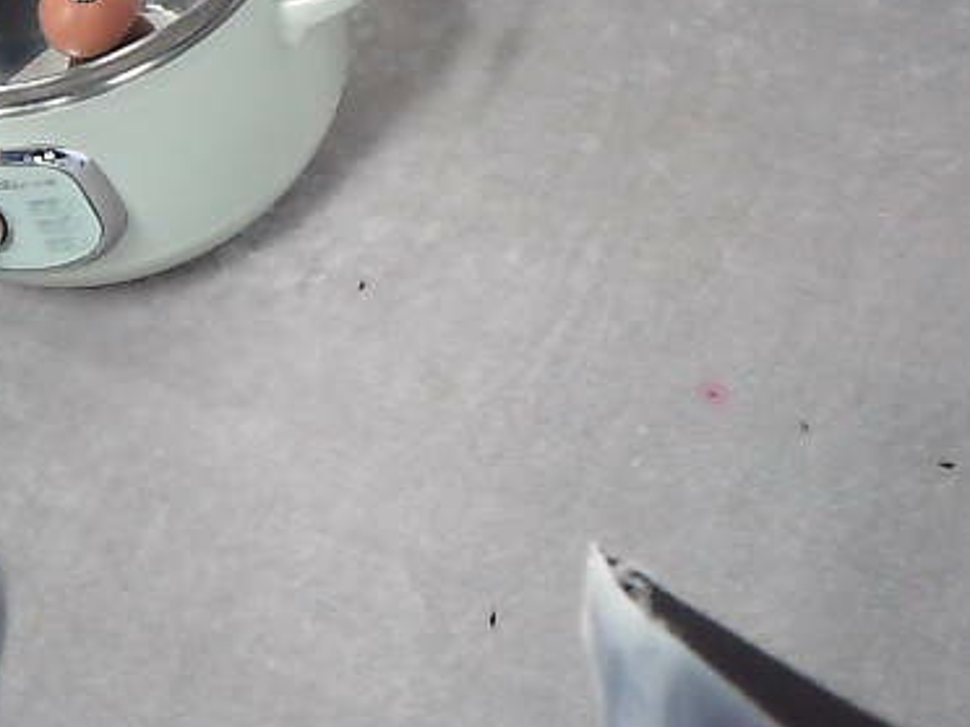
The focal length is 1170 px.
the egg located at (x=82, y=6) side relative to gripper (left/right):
left
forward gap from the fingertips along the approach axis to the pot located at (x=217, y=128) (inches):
14.0
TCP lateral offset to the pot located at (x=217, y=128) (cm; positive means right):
-3.8
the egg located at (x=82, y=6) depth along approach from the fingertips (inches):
16.9
